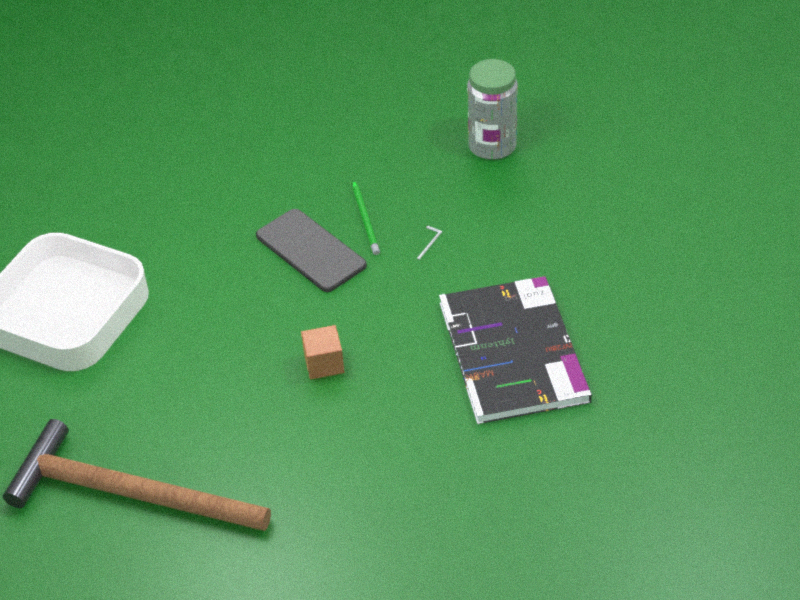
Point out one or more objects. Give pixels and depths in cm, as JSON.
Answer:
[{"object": "tray", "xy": [68, 300], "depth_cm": 189.9}, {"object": "book", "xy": [514, 350], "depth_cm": 179.1}]

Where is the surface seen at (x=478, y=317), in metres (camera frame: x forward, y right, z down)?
(1.831, 0.096, 0.021)

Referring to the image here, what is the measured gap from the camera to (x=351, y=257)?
192.3cm

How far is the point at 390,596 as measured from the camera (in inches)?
62.18

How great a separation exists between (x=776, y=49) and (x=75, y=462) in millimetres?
1182

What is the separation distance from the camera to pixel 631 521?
163.2 cm

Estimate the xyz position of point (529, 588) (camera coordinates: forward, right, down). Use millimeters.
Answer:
(1579, 136, 303)

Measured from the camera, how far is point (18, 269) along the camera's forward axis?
191.0cm

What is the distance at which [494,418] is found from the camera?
5.699 ft

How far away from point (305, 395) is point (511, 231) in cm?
37.2

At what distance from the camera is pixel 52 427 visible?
1.725 metres

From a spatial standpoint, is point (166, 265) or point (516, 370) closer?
point (516, 370)

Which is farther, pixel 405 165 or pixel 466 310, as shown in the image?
pixel 405 165

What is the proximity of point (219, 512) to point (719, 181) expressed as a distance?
82.1 cm

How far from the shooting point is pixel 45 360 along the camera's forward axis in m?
1.822

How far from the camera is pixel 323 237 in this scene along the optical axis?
6.400 ft

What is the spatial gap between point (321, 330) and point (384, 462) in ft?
0.618

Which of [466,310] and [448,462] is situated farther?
[466,310]
